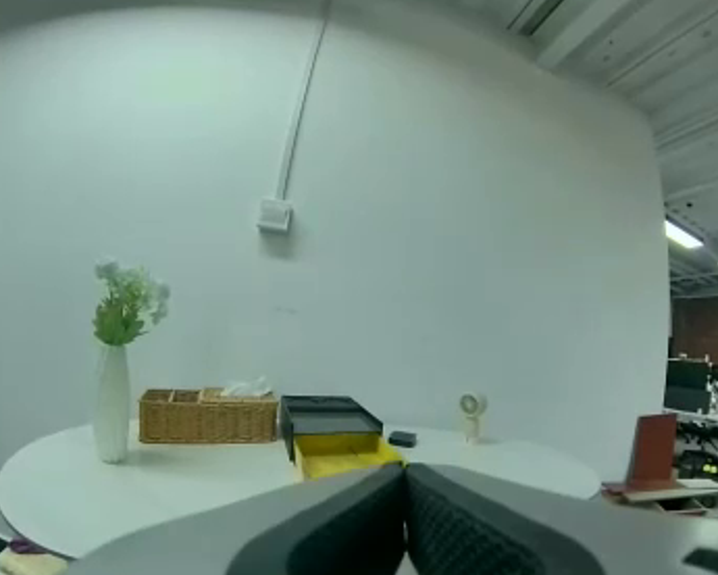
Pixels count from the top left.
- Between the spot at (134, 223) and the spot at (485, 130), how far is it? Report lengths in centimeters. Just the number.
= 130.6
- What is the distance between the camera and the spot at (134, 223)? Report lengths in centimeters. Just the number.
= 90.1
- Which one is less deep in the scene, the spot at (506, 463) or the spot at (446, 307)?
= spot at (506, 463)
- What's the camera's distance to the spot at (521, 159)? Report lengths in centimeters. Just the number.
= 114.4
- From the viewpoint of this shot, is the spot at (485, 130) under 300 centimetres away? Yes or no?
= yes
